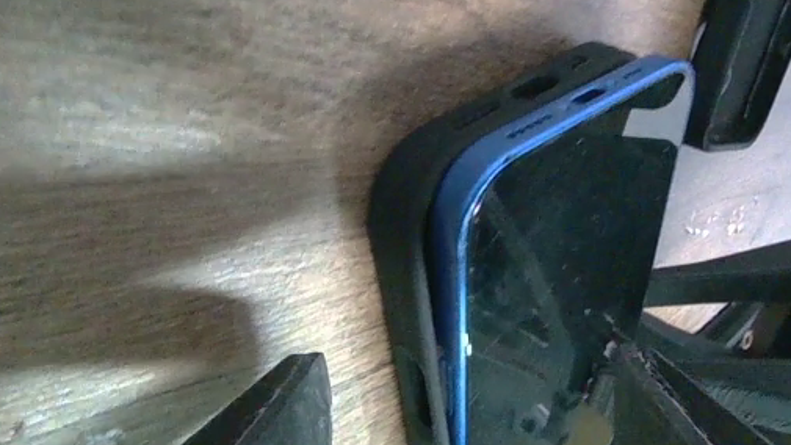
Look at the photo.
- In the photo, do the fingertips sit to the right or to the left of the black phone case at (408,180)? Format: JSON
- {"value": "right"}
- With the black phone case at (408,180) as reference, answer right or left: where is the blue phone at (547,212) in the image? Format: JSON
- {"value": "right"}
- Can you tell me whether the gripper should move up or down in the image to get closer to the blue phone at (547,212)? Format: JSON
- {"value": "up"}
